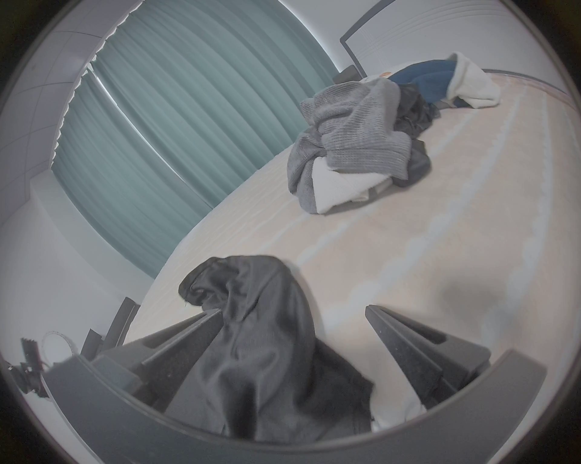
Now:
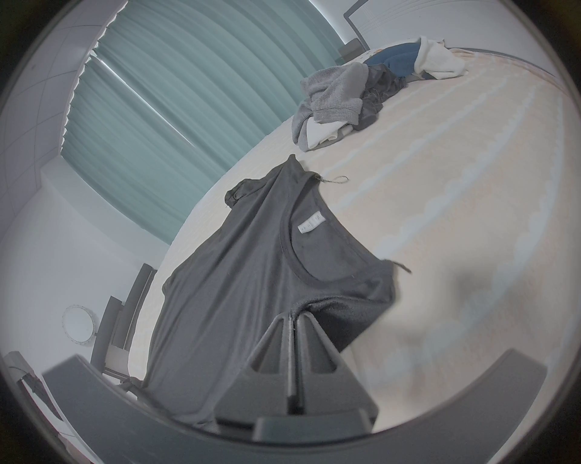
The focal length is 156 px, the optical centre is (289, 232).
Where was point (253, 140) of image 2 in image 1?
[245, 173]
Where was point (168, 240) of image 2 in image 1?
[152, 274]
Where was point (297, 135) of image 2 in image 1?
[295, 183]
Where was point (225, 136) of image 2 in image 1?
[215, 169]
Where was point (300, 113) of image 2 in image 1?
[301, 150]
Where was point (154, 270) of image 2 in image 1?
[137, 305]
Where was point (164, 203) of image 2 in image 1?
[149, 235]
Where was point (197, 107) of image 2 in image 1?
[186, 137]
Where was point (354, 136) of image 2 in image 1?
[398, 198]
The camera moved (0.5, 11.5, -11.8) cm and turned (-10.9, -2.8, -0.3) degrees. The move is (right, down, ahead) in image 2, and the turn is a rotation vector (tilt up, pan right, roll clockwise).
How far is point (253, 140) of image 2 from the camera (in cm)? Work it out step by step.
In image 1: (245, 173)
Lens distortion: too large to triangulate
Depth by eye ≈ 134.4 cm
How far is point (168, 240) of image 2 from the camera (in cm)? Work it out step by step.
In image 1: (152, 274)
Lens distortion: too large to triangulate
Depth by eye ≈ 209.6 cm
